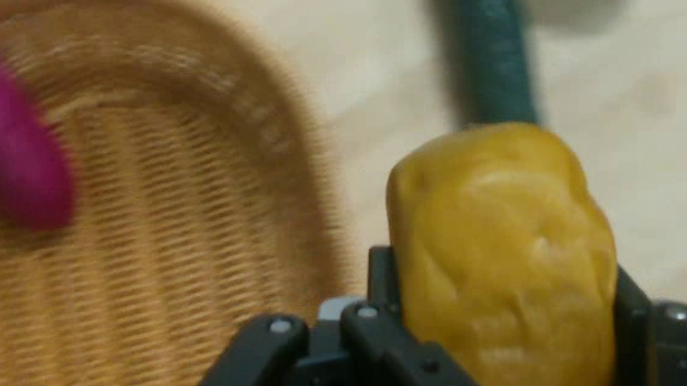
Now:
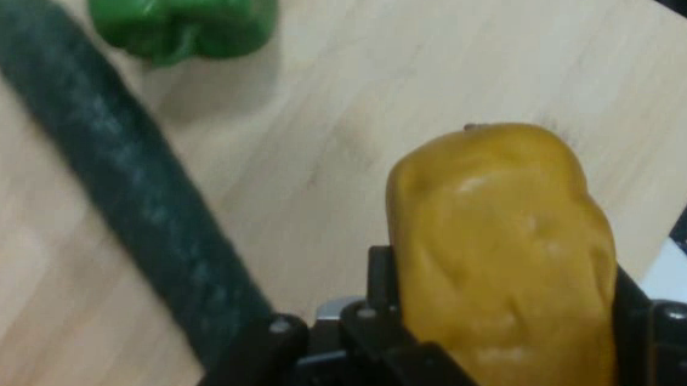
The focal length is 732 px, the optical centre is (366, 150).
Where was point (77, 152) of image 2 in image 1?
[461, 7]
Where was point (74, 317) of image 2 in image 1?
[392, 129]
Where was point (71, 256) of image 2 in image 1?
[405, 84]
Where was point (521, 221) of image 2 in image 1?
moved
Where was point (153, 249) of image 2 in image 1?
[496, 100]
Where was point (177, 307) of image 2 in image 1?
hidden
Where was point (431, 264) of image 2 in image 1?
moved
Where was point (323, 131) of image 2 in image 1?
[637, 73]
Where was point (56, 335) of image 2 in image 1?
[373, 136]
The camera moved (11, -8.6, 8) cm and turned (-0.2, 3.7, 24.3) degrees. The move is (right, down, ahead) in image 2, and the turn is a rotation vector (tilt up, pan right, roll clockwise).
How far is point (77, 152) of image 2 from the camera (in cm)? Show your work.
Match in image 1: (461, 7)
Lens distortion: small
With the camera's turn undone = (461, 7) rotated by (0.2, -3.7, -24.3) degrees = (347, -12)
Disparity in x = 347 - 77 = 270 px
Pixels from centre = 347 - 366 = -19 px
Depth = (focal length · move right - pixels from centre · move ahead) / disparity = (732 · 11 - (-19) · 8) / 270 = (8052 - (-152)) / 270 = 8204 / 270 = 30.4 cm
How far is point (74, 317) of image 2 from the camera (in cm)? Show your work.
Match in image 1: (392, 129)
Lens distortion: small
With the camera's turn undone = (392, 129) rotated by (0.2, -3.7, -24.3) degrees = (335, 128)
Disparity in x = 335 - 74 = 261 px
Pixels from centre = 335 - 366 = -31 px
Depth = (focal length · move right - pixels from centre · move ahead) / disparity = (732 · 11 - (-31) · 8) / 261 = (8052 - (-248)) / 261 = 8300 / 261 = 31.8 cm
